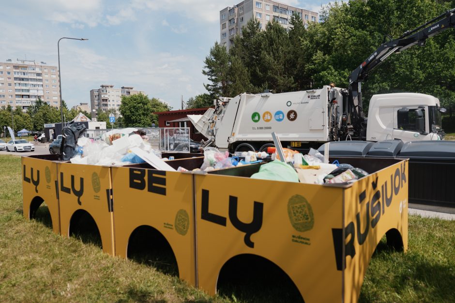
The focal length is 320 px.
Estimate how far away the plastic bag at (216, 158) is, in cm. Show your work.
Endpoints: (203, 154), (228, 154)
Actual size ≈ 28.9 cm
Size in the image = 228 − 203 = 25 px
Distance from the camera = focal length × actual size / size in the image = 320 × 28.9 / 25 = 369.9 cm
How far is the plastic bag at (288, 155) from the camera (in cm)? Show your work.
Endpoints: (275, 159), (298, 152)
Actual size ≈ 28.2 cm
Size in the image = √((298 − 275)² + (159 − 152)²) = 24 px
Distance from the camera = focal length × actual size / size in the image = 320 × 28.2 / 24 = 376.0 cm
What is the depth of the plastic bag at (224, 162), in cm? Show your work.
Endpoints: (214, 166), (232, 161)
Actual size ≈ 19.3 cm
Size in the image = √((232 − 214)² + (166 − 161)²) = 19 px
Distance from the camera = focal length × actual size / size in the image = 320 × 19.3 / 19 = 325.1 cm
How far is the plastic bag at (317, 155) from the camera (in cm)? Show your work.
Endpoints: (308, 152), (325, 160)
Actual size ≈ 22.3 cm
Size in the image = √((325 − 308)² + (160 − 152)²) = 19 px
Distance from the camera = focal length × actual size / size in the image = 320 × 22.3 / 19 = 375.6 cm
